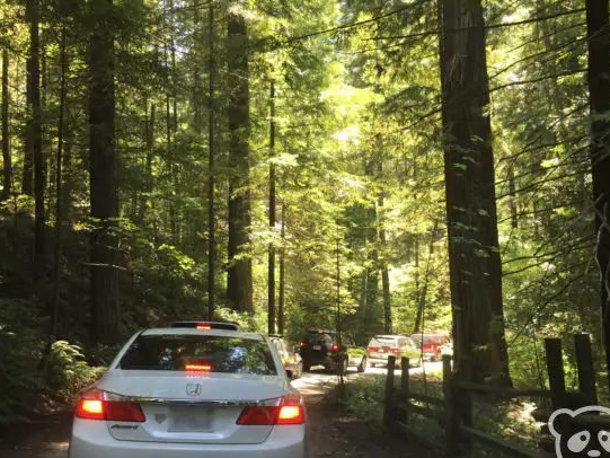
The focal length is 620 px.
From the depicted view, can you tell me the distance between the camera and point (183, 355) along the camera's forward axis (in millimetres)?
5354

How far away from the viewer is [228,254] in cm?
2405

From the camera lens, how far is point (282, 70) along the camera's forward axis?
17.0 metres

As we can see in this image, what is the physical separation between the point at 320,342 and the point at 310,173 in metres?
6.34

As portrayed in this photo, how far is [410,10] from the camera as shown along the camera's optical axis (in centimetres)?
824

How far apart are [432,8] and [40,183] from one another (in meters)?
9.18

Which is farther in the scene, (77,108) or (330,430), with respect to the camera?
(77,108)

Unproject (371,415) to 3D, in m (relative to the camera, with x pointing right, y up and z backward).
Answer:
(1.05, -2.96, -9.83)

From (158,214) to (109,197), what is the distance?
11.6m

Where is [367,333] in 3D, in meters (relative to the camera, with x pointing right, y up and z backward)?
(4.34, -7.32, -43.48)

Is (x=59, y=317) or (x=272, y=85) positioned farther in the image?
(x=272, y=85)

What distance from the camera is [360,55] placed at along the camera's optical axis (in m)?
14.0

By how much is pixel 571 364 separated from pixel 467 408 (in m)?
4.27

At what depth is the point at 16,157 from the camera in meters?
27.1

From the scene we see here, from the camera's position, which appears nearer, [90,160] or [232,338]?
[232,338]

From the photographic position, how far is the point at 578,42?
6.22 m

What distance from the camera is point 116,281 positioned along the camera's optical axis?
13.8 meters

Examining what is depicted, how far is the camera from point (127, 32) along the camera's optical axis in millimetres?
11659

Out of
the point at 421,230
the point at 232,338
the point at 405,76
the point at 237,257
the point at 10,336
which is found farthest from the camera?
the point at 237,257

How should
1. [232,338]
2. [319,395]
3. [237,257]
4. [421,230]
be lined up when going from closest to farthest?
1. [232,338]
2. [319,395]
3. [421,230]
4. [237,257]

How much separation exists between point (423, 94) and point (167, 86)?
17.9ft

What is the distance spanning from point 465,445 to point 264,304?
28.3 metres

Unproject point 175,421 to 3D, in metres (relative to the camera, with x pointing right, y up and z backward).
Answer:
(-0.94, -1.40, -4.49)
